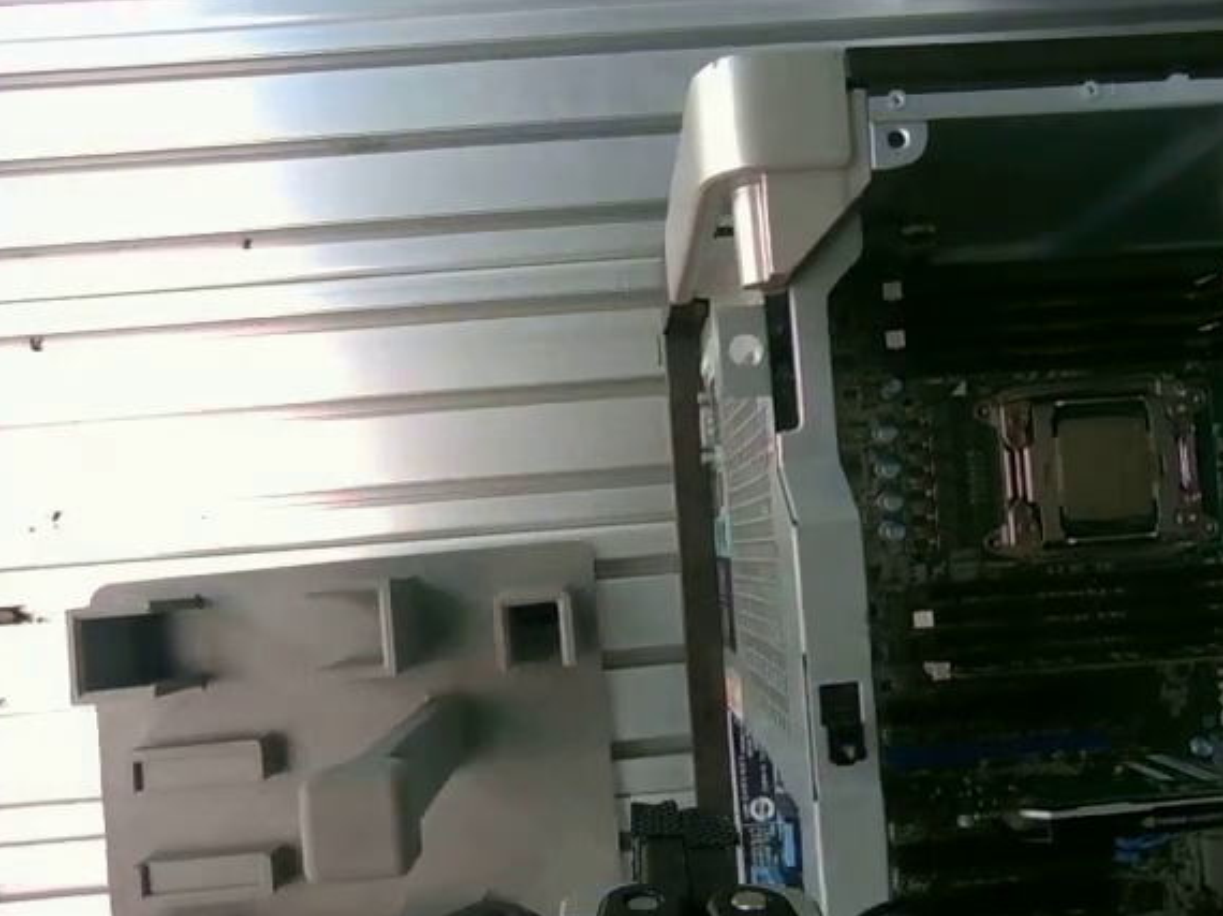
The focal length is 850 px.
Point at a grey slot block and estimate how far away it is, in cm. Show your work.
Location: (237, 762)
Edges: (133, 771), (264, 759)
Size in the image = sqrt((264 - 133)^2 + (771 - 759)^2) = 132 px
Physical size ≈ 5.6 cm
Distance from the camera = focal length * physical size / size in the image = 850 * 5.6 / 132 = 36.1 cm
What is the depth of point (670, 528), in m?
0.377
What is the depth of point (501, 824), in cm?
36.3
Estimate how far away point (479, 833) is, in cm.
36.3
